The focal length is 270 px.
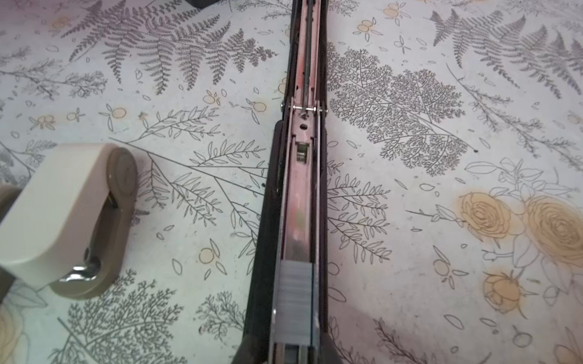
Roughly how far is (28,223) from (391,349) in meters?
0.150

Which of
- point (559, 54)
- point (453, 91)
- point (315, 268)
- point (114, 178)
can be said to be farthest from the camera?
point (559, 54)

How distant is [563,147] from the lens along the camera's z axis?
183 mm

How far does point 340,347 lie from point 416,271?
0.052 metres

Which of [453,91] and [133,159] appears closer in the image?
[133,159]

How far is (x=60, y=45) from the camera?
19.7cm

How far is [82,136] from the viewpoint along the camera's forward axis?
0.525ft

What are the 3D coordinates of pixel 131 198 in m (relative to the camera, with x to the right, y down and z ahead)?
(-0.083, 0.008, 0.138)

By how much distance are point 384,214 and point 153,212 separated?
12.4 cm

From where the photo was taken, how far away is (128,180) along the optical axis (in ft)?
0.445

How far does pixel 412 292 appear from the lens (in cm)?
12.9

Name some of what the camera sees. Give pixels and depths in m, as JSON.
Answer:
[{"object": "open black stapler", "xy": [304, 66], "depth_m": 0.160}]

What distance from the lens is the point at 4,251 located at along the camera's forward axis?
0.283 feet

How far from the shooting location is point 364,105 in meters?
0.189

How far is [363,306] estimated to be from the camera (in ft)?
0.408

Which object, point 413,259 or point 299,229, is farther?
point 413,259

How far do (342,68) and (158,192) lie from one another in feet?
0.495

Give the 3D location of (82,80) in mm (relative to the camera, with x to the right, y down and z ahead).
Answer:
(-141, -64, 182)
